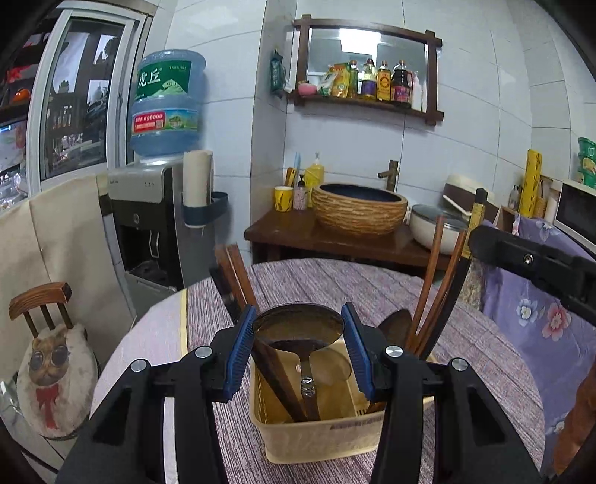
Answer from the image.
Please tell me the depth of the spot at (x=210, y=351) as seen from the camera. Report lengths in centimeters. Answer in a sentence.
The distance between the lens and the spot at (x=210, y=351) is 7.5 centimeters.
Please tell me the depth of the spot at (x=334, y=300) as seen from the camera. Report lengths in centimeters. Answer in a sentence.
The distance between the lens and the spot at (x=334, y=300) is 45.9 centimeters.
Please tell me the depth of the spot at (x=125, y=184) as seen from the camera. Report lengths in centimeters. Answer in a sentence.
The distance between the lens and the spot at (x=125, y=184) is 56.1 centimeters.
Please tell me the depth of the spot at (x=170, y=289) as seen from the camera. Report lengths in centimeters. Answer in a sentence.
The distance between the lens and the spot at (x=170, y=289) is 69.9 centimeters.
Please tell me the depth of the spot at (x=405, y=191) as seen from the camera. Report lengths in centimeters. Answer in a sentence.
The distance between the lens and the spot at (x=405, y=191) is 104.1 centimeters.
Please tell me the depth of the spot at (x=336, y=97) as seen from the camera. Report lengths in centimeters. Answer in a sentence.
The distance between the lens and the spot at (x=336, y=97) is 85.5 centimeters.
